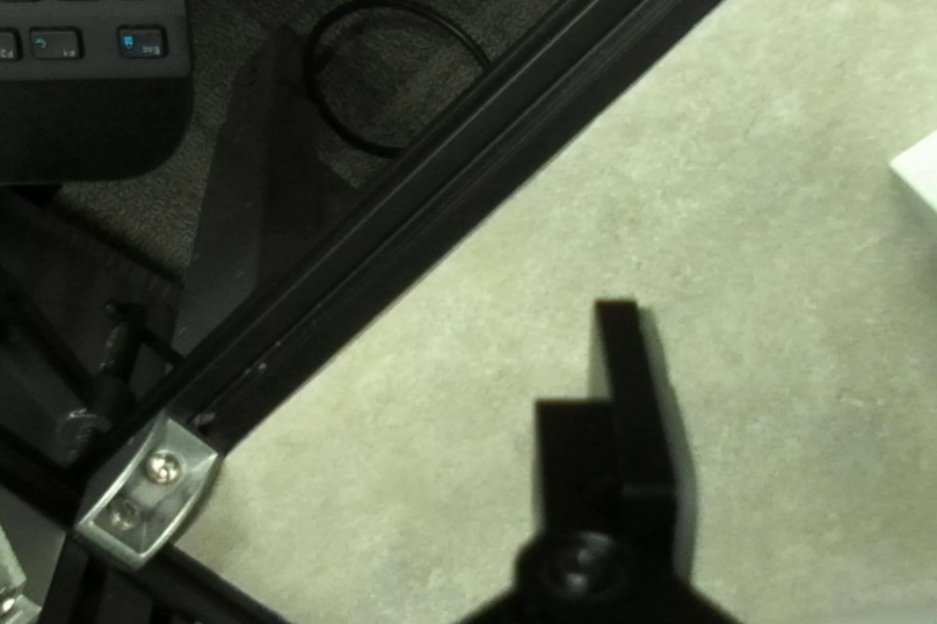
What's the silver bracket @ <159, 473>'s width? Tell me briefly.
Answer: Best guess: 0.9 inches.
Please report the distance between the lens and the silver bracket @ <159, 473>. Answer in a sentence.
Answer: I'd estimate 12.2 inches.
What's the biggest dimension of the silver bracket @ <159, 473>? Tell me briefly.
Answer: Probably 1.5 inches.
